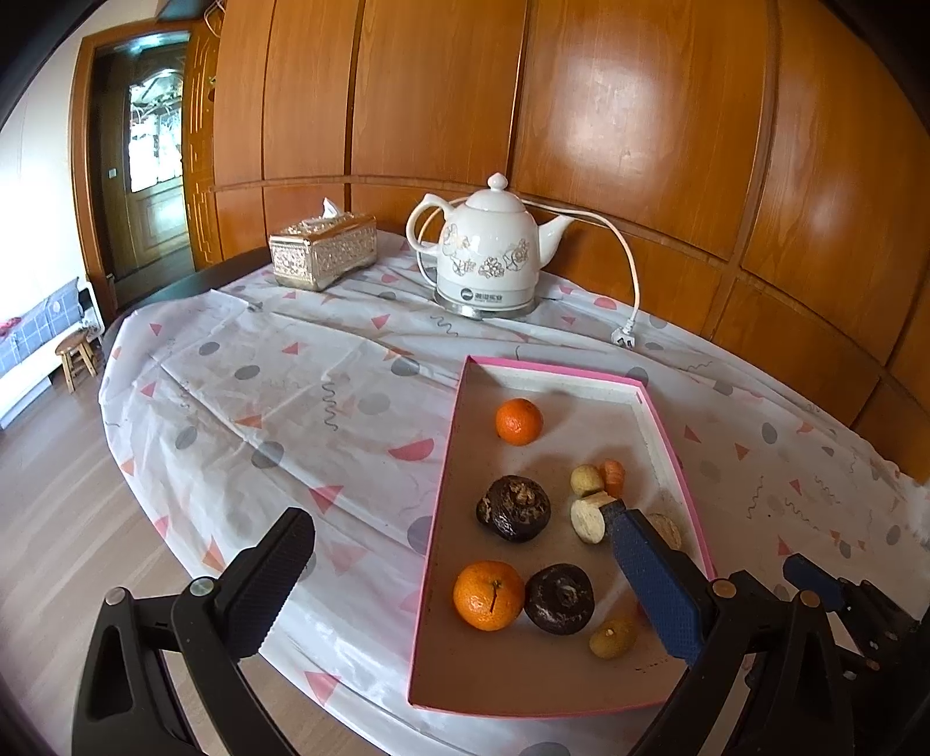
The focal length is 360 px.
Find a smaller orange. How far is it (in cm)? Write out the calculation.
Location: (518, 421)
Edges: (495, 421), (542, 421)
Apparent span = 542 - 495 = 47 px
Real span ≈ 3.8 cm
Depth = focal length · real span / apparent span = 360 · 3.8 / 47 = 29.1 cm
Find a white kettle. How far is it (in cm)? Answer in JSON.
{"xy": [492, 250], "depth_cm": 42.4}
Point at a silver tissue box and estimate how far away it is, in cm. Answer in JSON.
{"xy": [318, 250], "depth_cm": 48.9}
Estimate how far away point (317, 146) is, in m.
0.623
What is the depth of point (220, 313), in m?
0.456
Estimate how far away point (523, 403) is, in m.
0.284
